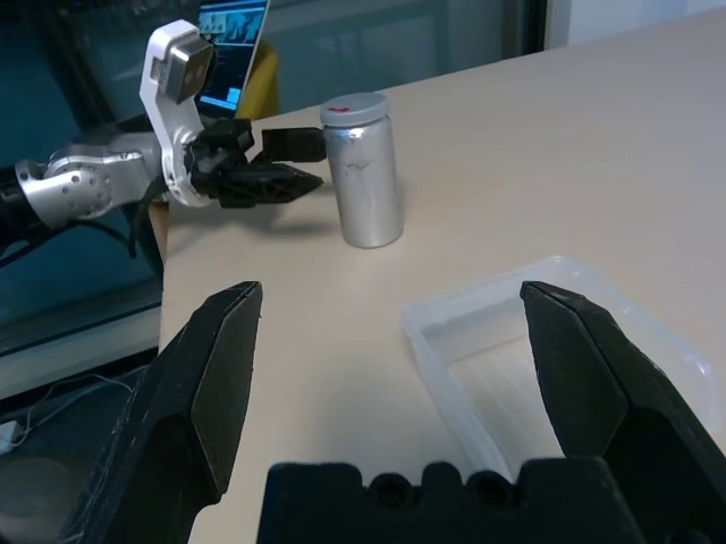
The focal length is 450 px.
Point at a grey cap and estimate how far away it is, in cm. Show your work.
Position in the image: (361, 108)
Endpoints: (321, 116), (387, 103)
Size in the image = √((387 - 321)² + (116 - 103)²) = 67 px
Real size ≈ 4.9 cm
Depth = focal length · real size / size in the image = 450 · 4.9 / 67 = 32.9 cm
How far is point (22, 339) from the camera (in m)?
1.460
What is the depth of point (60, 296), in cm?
146.6
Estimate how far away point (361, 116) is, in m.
0.326
